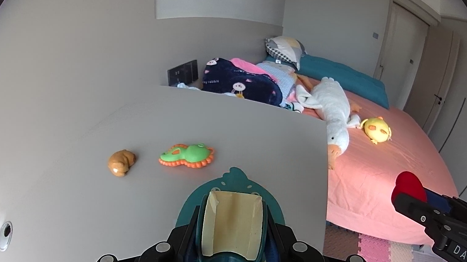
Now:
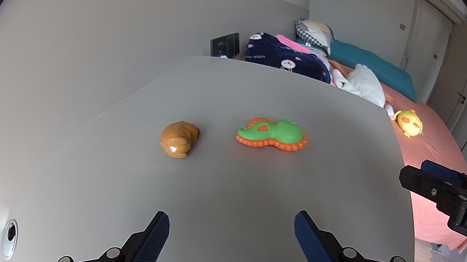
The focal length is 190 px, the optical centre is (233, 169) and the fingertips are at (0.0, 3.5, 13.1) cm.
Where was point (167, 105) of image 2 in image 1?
[120, 135]
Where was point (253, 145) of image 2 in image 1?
[169, 165]
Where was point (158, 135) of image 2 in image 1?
[107, 161]
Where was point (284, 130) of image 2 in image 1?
[191, 152]
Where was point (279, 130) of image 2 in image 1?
[188, 152]
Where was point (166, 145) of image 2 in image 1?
[111, 167]
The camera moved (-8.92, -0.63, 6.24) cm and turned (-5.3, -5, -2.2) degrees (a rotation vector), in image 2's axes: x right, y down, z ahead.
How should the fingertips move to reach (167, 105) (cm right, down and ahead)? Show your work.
Match in image 1: (120, 135)
Lens distortion: too large to triangulate
Estimated depth ≈ 27.2 cm
Right of the camera ≈ -10.1 cm
Down from the camera ≈ -10.0 cm
Offset = (right, down, depth) - fingertips = (-10.1, -10.0, 27.2) - (0.0, 3.5, 13.1) = (-10.1, -13.5, 14.1) cm
Is that point where the fingertips would close? no
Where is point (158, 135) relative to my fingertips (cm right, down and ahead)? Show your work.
Match in image 1: (107, 161)
Lens distortion: too large to triangulate
Estimated depth ≈ 22.5 cm
Right of the camera ≈ -9.5 cm
Down from the camera ≈ -4.3 cm
Offset = (right, down, depth) - fingertips = (-9.5, -4.3, 22.5) - (0.0, 3.5, 13.1) = (-9.5, -7.8, 9.4) cm
Is that point where the fingertips would close? no
